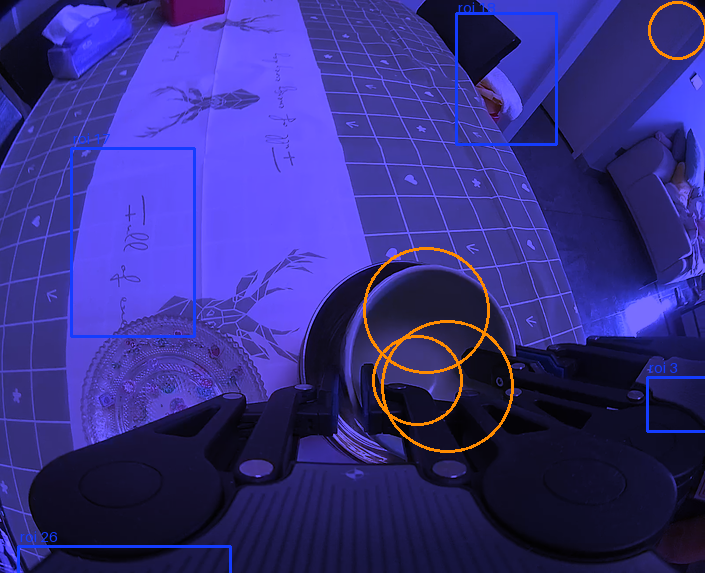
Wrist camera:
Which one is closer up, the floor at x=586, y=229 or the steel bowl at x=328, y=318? the steel bowl
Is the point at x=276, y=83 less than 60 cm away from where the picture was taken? yep
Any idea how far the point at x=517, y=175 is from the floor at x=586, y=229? 174.3 cm
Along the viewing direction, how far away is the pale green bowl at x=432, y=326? 19.2 cm
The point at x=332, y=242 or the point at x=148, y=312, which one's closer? the point at x=148, y=312
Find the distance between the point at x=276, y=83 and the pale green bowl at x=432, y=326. 39.7 cm
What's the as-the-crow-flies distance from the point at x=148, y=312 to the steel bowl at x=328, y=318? 17.6 cm
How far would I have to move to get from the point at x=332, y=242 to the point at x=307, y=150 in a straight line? 12.3 cm
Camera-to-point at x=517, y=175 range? 43.2 cm
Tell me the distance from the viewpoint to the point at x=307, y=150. 34.6 cm
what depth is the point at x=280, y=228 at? 30.3 cm
